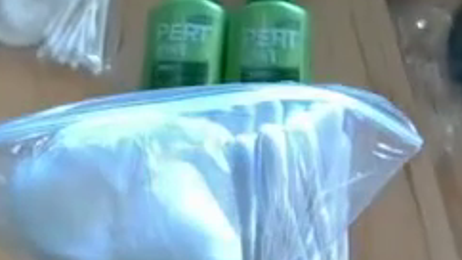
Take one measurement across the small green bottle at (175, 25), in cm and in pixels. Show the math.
Physical size: about 3.5 cm
Edge pixels: (147, 23), (223, 29)
Size in the image = sqrt((223 - 147)^2 + (29 - 23)^2) = 76 px
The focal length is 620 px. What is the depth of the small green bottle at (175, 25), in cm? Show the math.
Distance from the camera = focal length * physical size / size in the image = 620 * 3.5 / 76 = 28.6 cm
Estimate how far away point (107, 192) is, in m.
0.112
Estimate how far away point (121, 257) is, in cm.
11.3
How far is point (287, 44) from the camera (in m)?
0.273
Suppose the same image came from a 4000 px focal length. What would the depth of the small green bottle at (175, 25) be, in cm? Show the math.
Distance from the camera = focal length * physical size / size in the image = 4000 * 3.5 / 76 = 184.2 cm
